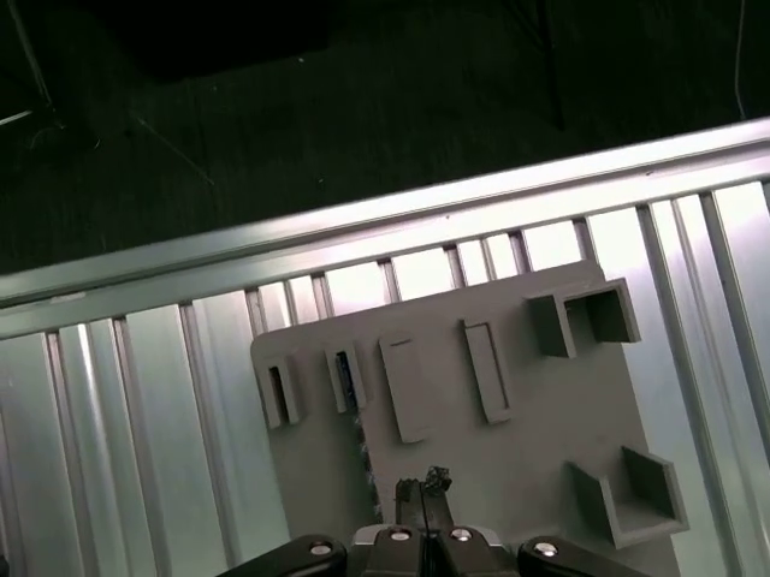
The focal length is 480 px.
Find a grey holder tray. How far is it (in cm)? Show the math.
Pixel: (496, 381)
Edges: (283, 496), (637, 415)
Size in pixels = √((637 − 283)² + (496 − 415)²) = 363 px
Actual size ≈ 20.6 cm
Distance from the camera = focal length × actual size / size in pixels = 480 × 20.6 / 363 = 27.2 cm
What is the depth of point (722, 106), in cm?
110.4
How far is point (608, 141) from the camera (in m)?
1.091
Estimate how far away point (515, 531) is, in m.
0.264
